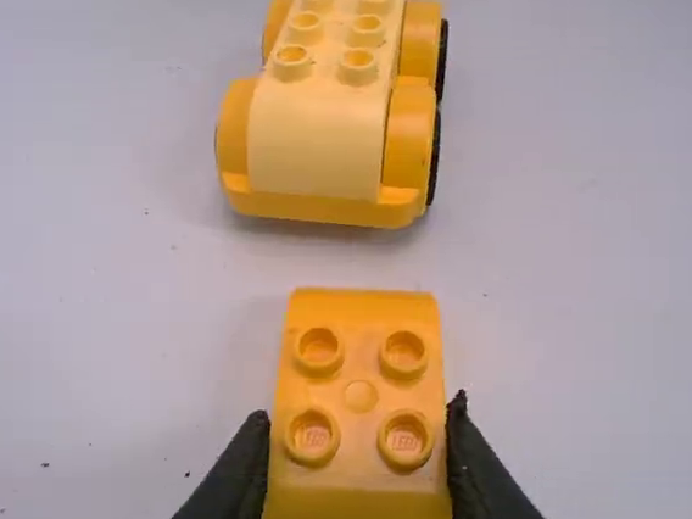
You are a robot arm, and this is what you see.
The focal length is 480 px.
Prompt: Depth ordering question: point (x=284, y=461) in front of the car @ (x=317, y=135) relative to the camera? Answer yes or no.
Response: yes

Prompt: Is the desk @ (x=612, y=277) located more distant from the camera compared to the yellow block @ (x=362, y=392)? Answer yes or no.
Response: yes

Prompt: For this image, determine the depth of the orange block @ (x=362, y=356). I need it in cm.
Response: 9.2cm

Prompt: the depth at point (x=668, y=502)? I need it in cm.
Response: 9.6cm

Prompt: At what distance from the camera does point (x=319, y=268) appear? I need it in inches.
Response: 5.2in

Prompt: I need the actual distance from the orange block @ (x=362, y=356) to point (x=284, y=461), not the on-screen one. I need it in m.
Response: 0.024m

